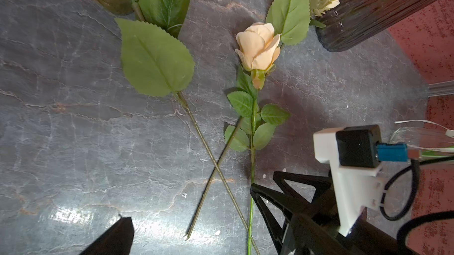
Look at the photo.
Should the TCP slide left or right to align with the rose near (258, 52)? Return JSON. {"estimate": "right"}
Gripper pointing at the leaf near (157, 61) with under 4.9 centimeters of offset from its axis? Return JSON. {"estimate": false}
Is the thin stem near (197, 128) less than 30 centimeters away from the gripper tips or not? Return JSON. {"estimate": true}
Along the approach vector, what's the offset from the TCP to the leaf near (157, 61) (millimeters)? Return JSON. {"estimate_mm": 114}
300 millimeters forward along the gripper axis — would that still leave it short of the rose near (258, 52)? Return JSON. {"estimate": false}
